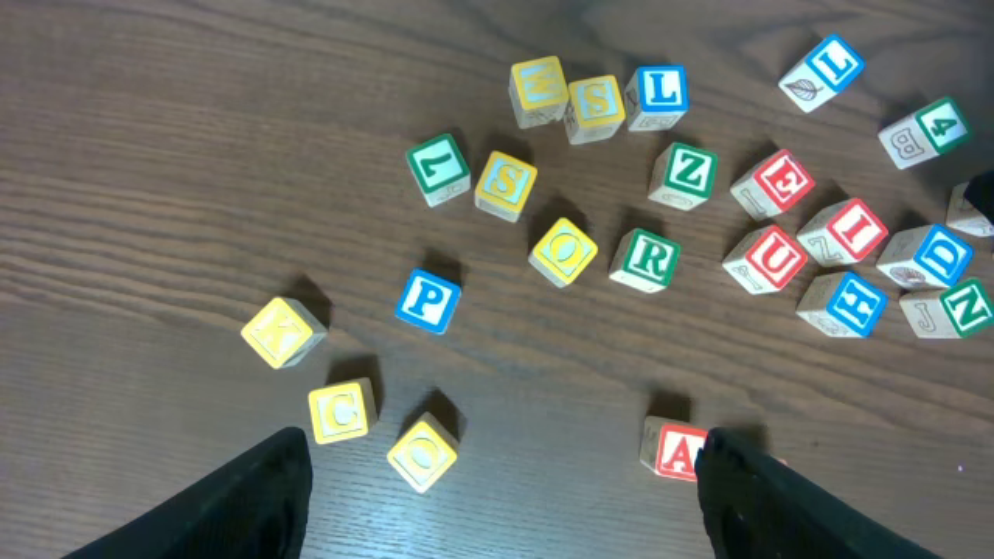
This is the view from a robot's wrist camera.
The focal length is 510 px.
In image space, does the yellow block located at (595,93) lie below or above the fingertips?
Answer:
The yellow block located at (595,93) appears above the fingertips in the photo.
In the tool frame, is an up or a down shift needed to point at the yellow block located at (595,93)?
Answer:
Move up.
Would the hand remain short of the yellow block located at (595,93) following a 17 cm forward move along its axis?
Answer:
Yes.
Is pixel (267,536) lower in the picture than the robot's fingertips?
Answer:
Yes.
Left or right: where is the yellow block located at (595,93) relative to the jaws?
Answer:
Right, judging by the image.
